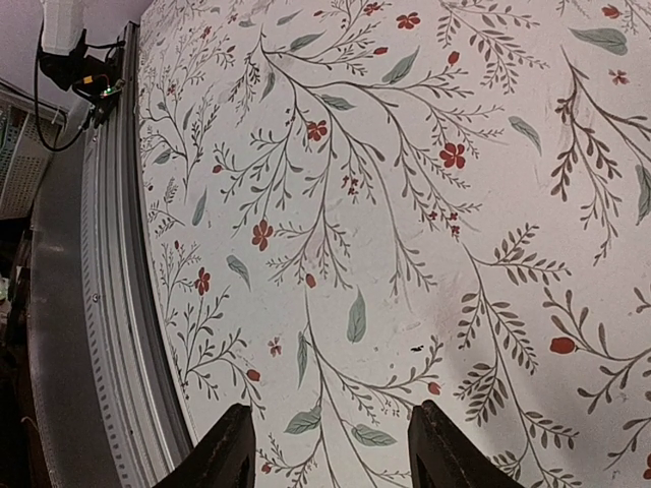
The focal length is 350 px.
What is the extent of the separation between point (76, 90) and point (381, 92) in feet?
1.819

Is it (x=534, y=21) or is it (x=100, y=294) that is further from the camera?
(x=100, y=294)

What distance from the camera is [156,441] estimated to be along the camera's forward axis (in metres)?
0.239

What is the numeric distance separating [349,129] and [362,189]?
1.58 inches

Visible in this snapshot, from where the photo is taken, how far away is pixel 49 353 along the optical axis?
17.10 inches

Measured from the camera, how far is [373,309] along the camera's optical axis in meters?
0.166

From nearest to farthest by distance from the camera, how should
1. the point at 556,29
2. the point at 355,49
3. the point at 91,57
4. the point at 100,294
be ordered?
the point at 556,29 < the point at 355,49 < the point at 100,294 < the point at 91,57

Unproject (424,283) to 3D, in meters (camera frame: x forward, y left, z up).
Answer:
(0.155, -0.045, -0.019)

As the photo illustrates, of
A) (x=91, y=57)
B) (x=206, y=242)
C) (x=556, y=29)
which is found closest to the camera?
(x=556, y=29)

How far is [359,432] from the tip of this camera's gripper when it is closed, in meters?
0.078

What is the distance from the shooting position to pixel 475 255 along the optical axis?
5.72 inches

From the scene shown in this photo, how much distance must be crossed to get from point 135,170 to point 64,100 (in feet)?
1.899

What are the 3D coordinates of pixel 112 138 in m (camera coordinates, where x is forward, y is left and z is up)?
(0.410, 0.302, 0.145)

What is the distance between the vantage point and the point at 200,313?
9.13 inches

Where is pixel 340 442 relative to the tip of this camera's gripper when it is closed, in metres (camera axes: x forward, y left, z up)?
(0.066, -0.006, -0.052)

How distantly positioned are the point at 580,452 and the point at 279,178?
22.2 centimetres

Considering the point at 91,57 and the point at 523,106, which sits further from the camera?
the point at 91,57

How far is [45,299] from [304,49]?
61.0 cm

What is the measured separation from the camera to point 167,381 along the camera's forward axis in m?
0.250

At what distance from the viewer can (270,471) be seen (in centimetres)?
17.7

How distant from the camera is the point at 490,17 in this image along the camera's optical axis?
0.521 feet

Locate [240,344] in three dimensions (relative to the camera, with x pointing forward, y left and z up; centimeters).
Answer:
(20.7, 5.4, -6.4)

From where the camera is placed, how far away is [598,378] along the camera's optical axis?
10.5 cm

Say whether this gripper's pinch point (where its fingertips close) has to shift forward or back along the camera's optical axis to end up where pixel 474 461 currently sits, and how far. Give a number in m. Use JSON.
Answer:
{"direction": "back", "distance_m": 0.034}

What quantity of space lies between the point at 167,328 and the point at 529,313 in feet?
0.821

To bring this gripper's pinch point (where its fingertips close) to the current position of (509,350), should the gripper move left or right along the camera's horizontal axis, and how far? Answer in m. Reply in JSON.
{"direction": "right", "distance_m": 0.076}

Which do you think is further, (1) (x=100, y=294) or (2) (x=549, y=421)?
(1) (x=100, y=294)
